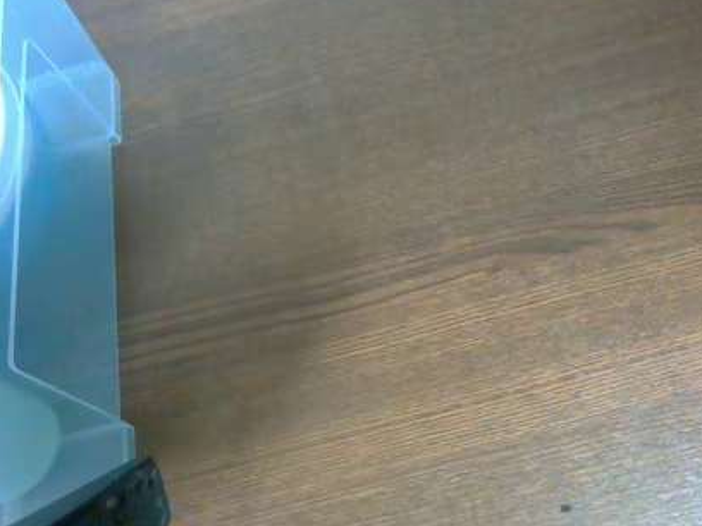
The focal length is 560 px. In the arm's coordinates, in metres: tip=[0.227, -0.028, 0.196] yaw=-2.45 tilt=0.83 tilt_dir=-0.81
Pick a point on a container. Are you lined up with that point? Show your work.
Container: at (26, 356)
Going straight down, the gripper lands at: (465, 512)
Error right in the picture ≈ -0.187 m
Error up in the picture ≈ 0.060 m
Picture right, in the arm's axes = (cos(yaw), sin(yaw)) = (cos(-2.45), sin(-2.45)) = (-0.770, -0.638)
Picture up, in the arm's axes = (-sin(yaw), cos(yaw)) = (0.638, -0.770)
Move = error right × picture right + error up × picture up = -0.187 × (-0.770, -0.638) + 0.060 × (0.638, -0.770) = (0.182, 0.073) m
Target = tip + move = (0.227, -0.028) + (0.182, 0.073) = (0.409, 0.045) m
Distance to move = √(0.182² + 0.073²) = 0.196 m
Lined up (within 0.02 m)? 0.196 ≥ 0.02, so no
